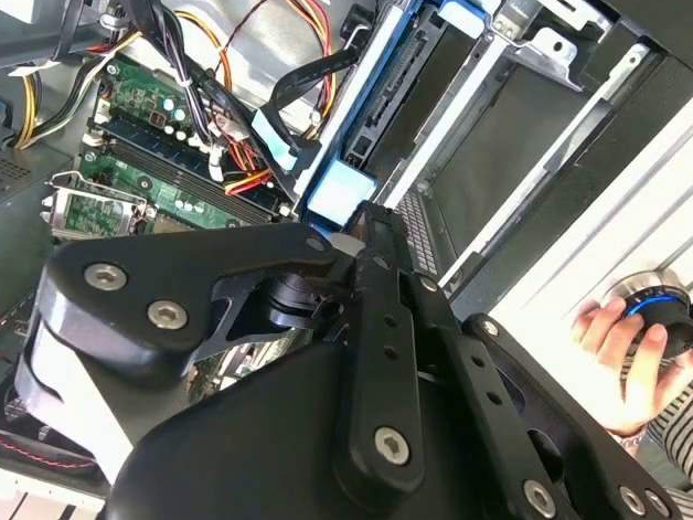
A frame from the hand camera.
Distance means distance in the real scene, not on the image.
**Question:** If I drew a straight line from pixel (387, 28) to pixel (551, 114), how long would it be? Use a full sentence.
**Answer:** As the crow flies, pixel (387, 28) to pixel (551, 114) is 9.8 cm.

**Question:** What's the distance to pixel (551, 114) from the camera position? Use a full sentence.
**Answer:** From the lens, pixel (551, 114) is about 21.3 cm away.

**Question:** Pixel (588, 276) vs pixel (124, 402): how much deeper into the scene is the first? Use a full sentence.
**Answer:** Relative to the camera, pixel (588, 276) is deeper than pixel (124, 402) by 33.5 cm.

